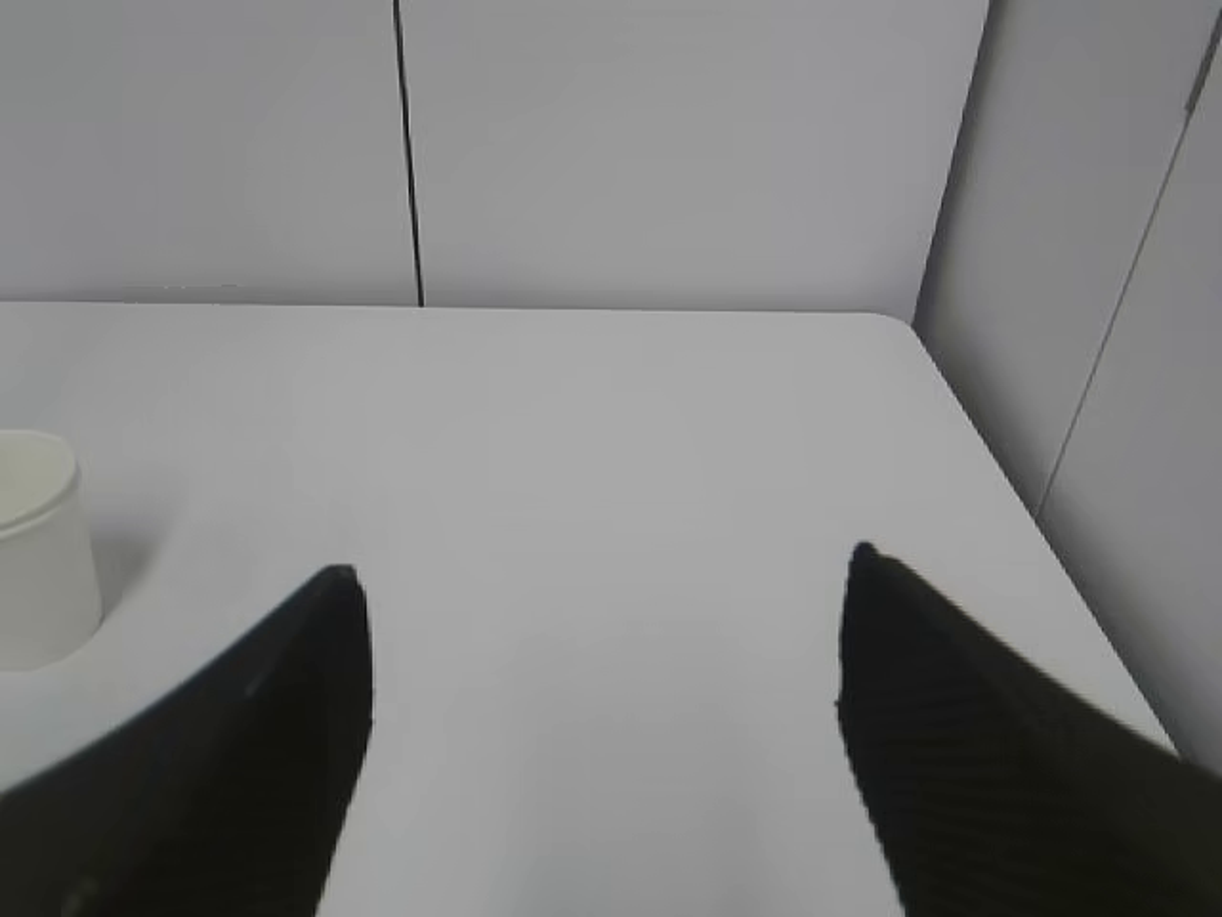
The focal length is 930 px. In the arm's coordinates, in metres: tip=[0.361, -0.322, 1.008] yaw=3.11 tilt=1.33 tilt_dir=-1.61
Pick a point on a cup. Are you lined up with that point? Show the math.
Cup: at (48, 577)
Going straight down, the gripper lands: below the image
Offset right in the image ≈ -0.208 m
Offset up in the image ≈ 0.189 m
Image right, in the arm's axes = (cos(yaw), sin(yaw)) = (cos(3.11), sin(3.11)) = (-1.000, 0.032)
Image up, in the arm's axes = (-sin(yaw), cos(yaw)) = (-0.032, -1.000)
Move = offset right × image right + offset up × image up = -0.208 × (-1.000, 0.032) + 0.189 × (-0.032, -1.000) = (0.202, -0.196) m
Target = tip + move = (0.361, -0.322) + (0.202, -0.196) = (0.563, -0.518) m
Length of the move = √(0.202² + (-0.196)²) = 0.281 m
Lined up (within 0.02 m)? 0.281 ≥ 0.02, so no
